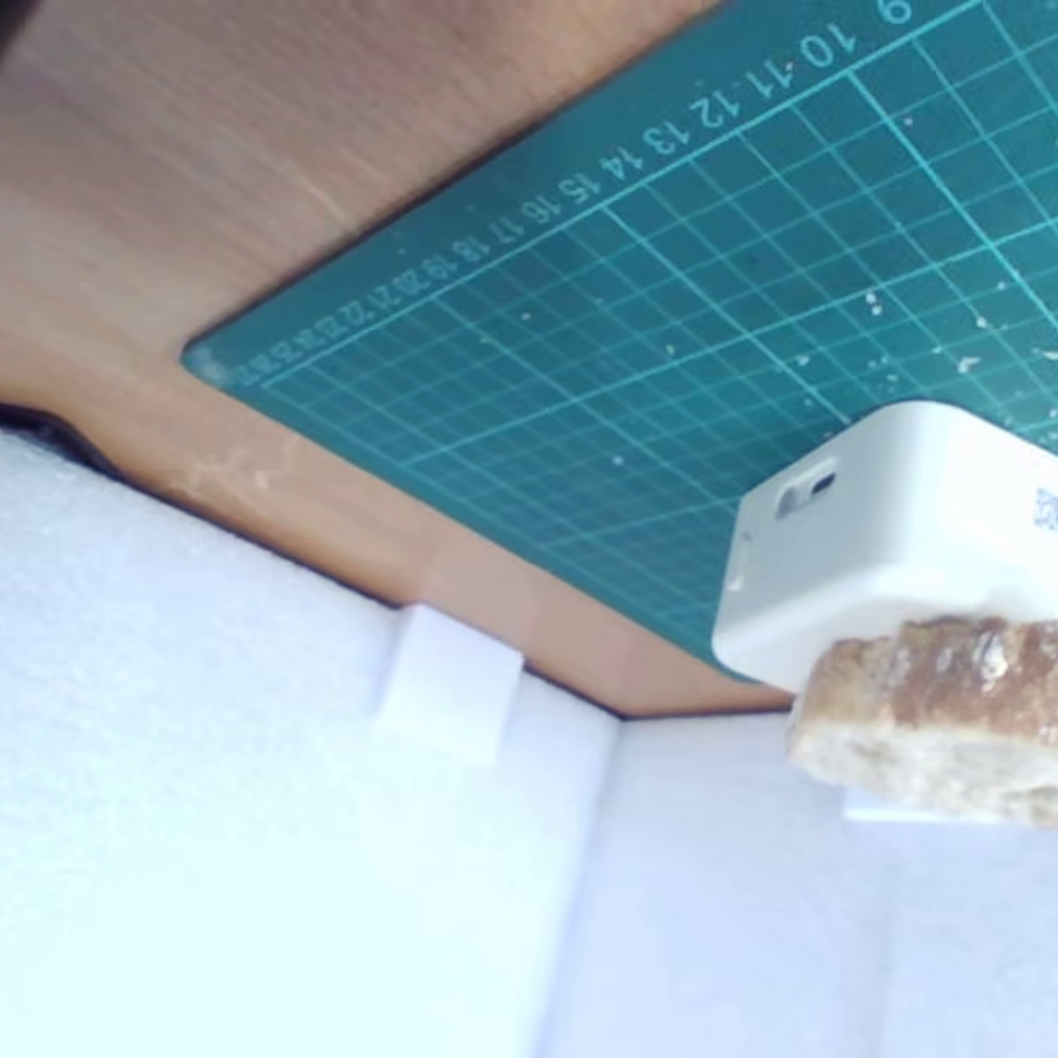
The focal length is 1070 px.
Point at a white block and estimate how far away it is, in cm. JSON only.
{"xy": [456, 670], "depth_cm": 60.5}
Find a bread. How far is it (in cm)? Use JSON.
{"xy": [991, 717], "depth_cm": 27.0}
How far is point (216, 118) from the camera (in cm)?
27.9
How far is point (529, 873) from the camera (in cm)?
62.8
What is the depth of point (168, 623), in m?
0.511
